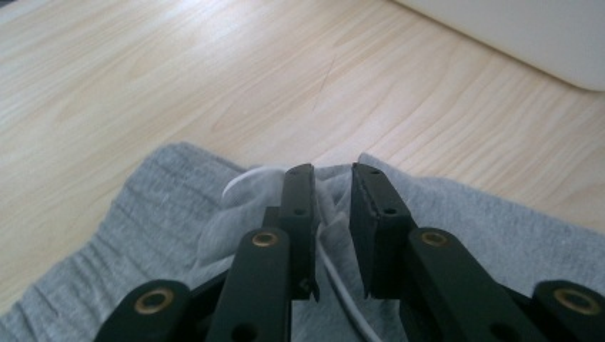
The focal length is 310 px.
The spot at pixel (383, 87) to the spot at pixel (301, 241), how far? (in cm) Leave out the unit.

14.9

Estimate the distance that separates the spot at pixel (92, 160) and the spot at pixel (542, 137). (in cm) Leave out the unit.

27.1

The spot at pixel (127, 57) is how far from the spot at pixel (371, 220)? (in cm) Leave out the unit.

20.6

Of the spot at pixel (371, 220) and the spot at pixel (32, 116), is the latter farther from the camera? Return a boolean.

True

